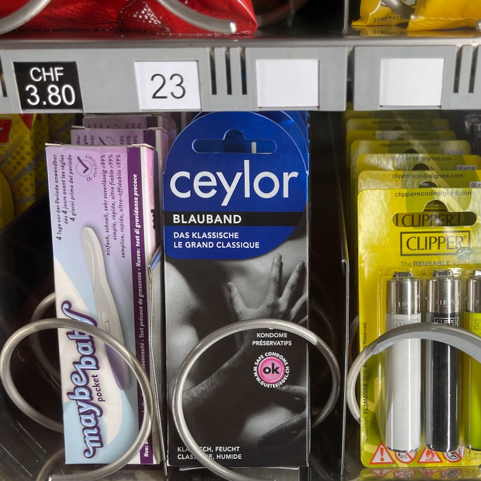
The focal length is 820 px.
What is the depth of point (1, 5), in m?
0.319
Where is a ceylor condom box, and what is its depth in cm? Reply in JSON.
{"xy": [239, 283], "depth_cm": 34.2}
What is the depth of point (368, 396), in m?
0.359
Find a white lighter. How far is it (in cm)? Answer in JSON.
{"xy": [401, 367], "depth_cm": 33.5}
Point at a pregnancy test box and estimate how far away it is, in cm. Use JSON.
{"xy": [102, 290], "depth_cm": 34.7}
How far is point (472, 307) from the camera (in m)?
0.338
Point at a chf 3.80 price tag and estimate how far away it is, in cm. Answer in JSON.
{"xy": [48, 86], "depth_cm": 31.1}
